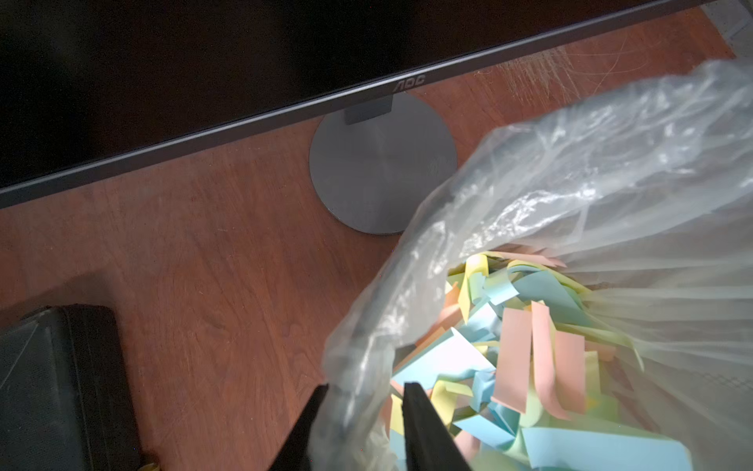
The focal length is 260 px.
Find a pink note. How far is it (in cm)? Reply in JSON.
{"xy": [513, 360], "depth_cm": 17.0}
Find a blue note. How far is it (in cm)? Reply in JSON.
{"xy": [581, 450], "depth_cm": 15.8}
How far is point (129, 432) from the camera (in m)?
0.279
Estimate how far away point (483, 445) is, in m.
0.183
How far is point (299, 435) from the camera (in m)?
0.066
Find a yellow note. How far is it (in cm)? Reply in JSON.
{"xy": [445, 391], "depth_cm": 18.2}
